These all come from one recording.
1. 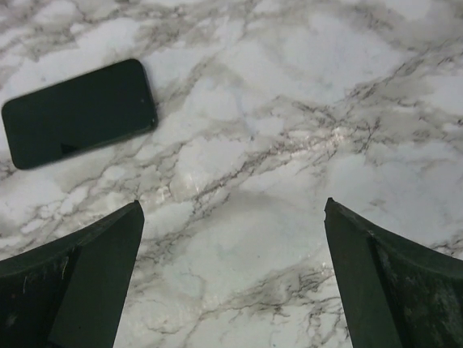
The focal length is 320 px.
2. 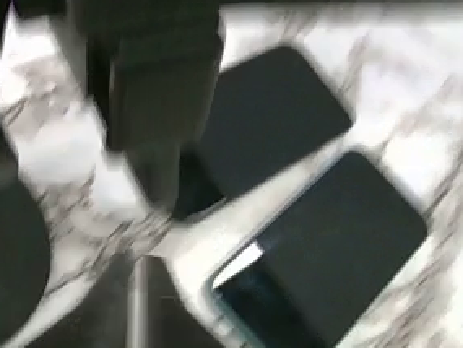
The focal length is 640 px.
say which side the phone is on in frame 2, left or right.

Right

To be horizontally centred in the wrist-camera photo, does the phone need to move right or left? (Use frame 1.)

Right

